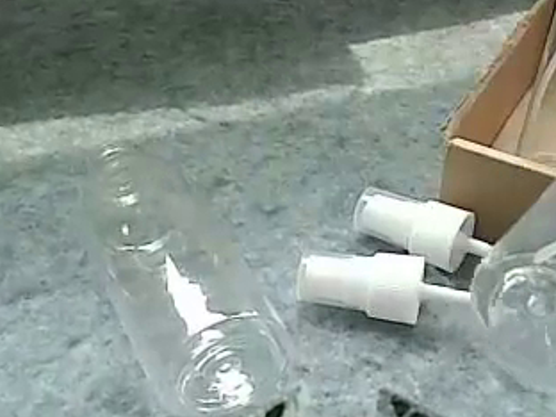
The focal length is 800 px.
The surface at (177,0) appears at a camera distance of 442 millimeters.
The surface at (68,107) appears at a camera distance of 363 millimeters.
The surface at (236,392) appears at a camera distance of 245 millimeters.
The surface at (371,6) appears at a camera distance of 445 millimeters.
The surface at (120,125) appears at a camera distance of 354 millimeters.
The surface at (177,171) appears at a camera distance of 330 millimeters.
